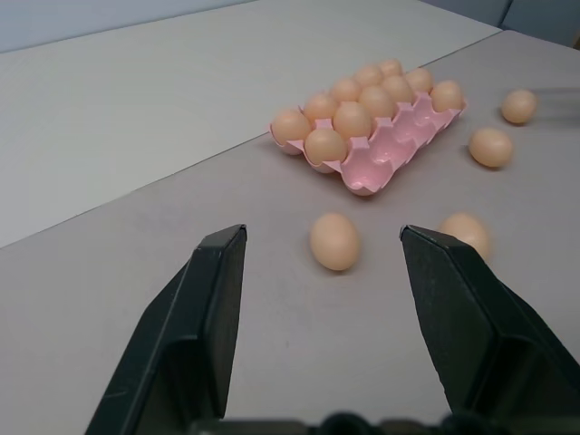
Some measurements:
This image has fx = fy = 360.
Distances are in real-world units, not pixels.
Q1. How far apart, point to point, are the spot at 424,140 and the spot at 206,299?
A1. Looks like 0.340 m.

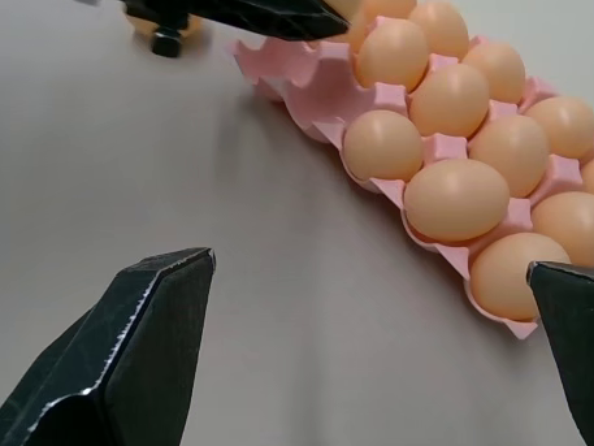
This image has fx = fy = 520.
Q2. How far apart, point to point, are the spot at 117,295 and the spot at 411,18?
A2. Looks like 0.291 m.

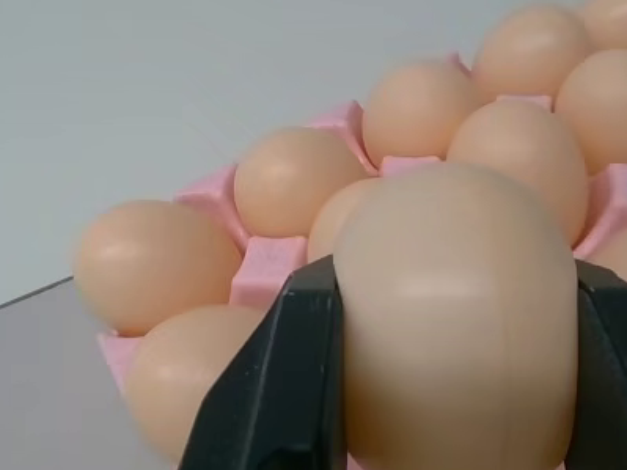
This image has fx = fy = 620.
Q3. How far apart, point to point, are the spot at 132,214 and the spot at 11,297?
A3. Looks like 0.078 m.

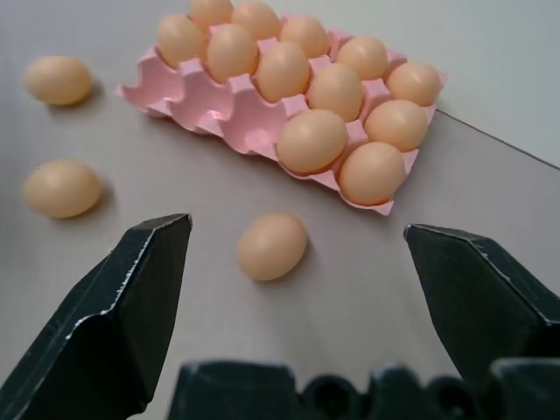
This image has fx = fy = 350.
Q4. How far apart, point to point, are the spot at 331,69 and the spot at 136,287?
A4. Looks like 0.228 m.

